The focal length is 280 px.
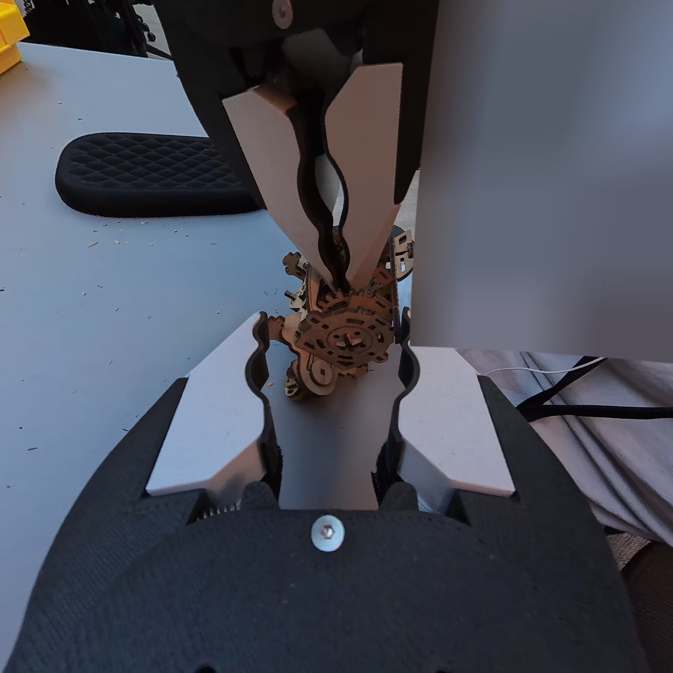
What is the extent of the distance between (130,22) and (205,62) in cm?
215.1

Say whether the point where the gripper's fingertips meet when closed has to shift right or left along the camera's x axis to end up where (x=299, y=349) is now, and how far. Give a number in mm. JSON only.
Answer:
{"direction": "left", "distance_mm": 20}

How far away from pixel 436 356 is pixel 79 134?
1.438ft

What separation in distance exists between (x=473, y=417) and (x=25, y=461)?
7.77 inches

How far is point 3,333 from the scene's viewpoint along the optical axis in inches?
6.57

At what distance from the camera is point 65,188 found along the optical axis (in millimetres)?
229

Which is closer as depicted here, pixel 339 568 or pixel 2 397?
pixel 339 568

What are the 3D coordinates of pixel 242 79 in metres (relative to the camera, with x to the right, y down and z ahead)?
(-0.031, -0.085, 0.094)

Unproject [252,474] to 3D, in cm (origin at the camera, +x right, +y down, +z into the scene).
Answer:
(-2.1, 3.5, 7.1)

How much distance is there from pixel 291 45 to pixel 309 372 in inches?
5.23

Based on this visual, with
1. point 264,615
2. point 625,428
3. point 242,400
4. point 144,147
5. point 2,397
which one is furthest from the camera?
point 144,147

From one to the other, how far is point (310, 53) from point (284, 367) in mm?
153

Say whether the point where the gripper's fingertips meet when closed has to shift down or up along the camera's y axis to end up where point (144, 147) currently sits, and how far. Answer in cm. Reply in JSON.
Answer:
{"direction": "up", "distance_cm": 17.3}

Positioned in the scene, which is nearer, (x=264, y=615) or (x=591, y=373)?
(x=264, y=615)

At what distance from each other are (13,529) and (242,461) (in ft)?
0.449

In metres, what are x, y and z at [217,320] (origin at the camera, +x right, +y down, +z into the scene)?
(-0.085, -0.011, 0.202)

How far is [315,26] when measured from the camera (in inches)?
3.05

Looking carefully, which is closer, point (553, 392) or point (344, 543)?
point (344, 543)

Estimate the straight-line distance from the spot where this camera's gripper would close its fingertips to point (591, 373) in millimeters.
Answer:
182

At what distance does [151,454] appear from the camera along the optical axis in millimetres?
68

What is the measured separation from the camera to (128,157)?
267 millimetres

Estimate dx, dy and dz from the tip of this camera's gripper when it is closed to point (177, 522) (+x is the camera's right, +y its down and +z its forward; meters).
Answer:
(-0.031, 0.051, -0.097)

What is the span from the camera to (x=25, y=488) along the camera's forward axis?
128mm

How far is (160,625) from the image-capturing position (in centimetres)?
4.1

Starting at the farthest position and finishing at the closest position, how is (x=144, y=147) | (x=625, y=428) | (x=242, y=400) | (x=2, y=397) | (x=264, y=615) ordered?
(x=144, y=147)
(x=625, y=428)
(x=2, y=397)
(x=242, y=400)
(x=264, y=615)

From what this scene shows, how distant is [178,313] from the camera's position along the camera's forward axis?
0.199 meters

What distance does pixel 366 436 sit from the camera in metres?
0.173
